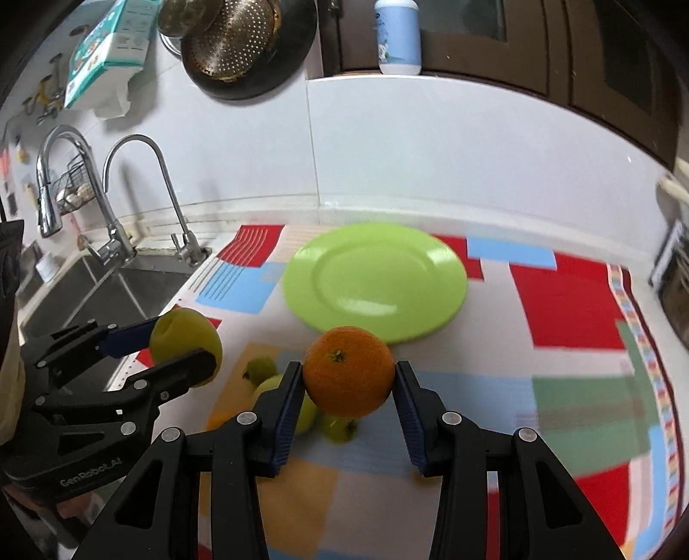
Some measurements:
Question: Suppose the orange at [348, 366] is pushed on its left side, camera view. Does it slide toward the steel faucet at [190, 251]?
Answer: No

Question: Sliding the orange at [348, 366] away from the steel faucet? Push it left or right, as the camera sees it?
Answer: Right

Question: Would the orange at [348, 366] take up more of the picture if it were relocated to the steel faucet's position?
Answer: No

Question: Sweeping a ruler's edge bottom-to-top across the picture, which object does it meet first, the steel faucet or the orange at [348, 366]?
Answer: The orange

